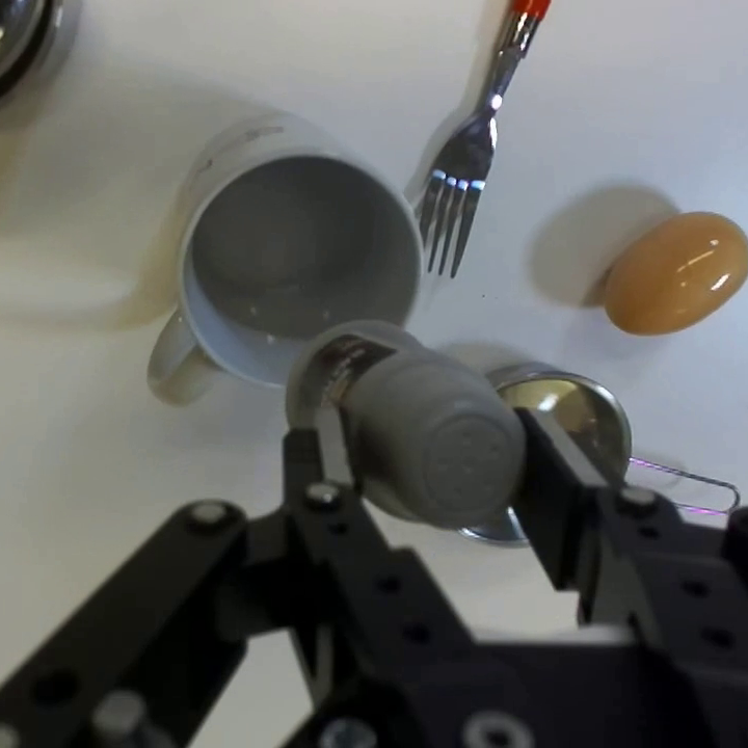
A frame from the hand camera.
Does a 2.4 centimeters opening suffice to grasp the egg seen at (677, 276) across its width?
no

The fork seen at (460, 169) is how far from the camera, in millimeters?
328

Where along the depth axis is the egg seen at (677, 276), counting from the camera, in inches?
12.7

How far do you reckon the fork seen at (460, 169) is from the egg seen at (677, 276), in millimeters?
102

